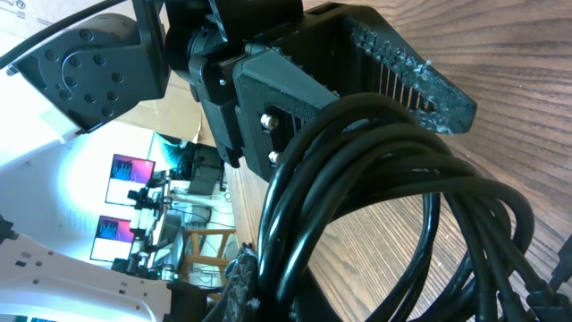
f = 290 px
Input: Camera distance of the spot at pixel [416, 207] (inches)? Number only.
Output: 10
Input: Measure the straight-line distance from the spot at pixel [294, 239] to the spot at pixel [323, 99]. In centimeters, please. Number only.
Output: 6
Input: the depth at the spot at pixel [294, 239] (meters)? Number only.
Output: 0.07
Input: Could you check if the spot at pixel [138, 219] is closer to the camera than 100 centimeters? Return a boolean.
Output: false
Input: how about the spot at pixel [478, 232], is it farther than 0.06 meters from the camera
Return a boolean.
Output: true
